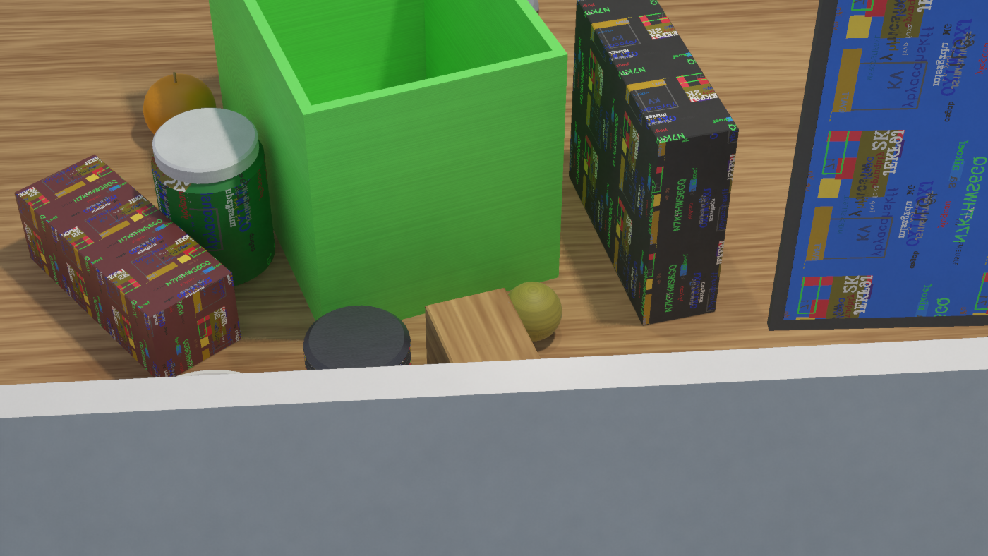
Input: The spot at pixel (x=867, y=61) is how far from the camera? Answer in cm. Round it. Answer in a sentence.
Output: The spot at pixel (x=867, y=61) has a depth from the camera of 100 centimeters.
Input: Checking: how far is the ball at (x=537, y=309) from my camera right now? Answer in cm. Round it. Answer in a sentence.
Output: From the viewpoint of this photo, the ball at (x=537, y=309) is 125 centimeters away.
Input: How far does the camera sit from the box at (x=130, y=267)? Answer in cm. Round it. Answer in a sentence.
Output: Seen from the camera, the box at (x=130, y=267) lies at a depth of 124 centimeters.
